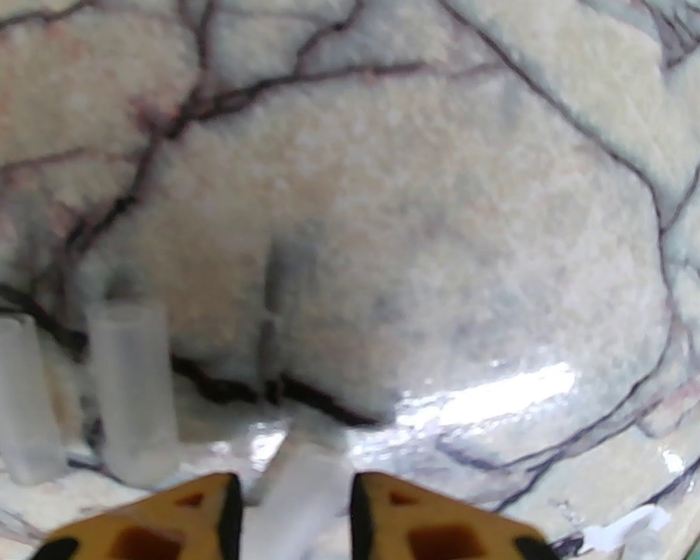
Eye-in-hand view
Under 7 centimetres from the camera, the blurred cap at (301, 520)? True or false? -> false
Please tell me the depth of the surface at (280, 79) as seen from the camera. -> 8.7 centimetres
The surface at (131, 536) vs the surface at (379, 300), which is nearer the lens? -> the surface at (131, 536)
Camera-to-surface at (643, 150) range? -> 10.5 centimetres
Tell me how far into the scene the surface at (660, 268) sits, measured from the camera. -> 11.5 centimetres
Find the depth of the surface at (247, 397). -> 10.4 centimetres
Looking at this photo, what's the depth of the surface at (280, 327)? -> 10.1 centimetres
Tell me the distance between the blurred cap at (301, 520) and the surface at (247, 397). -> 3.8 centimetres
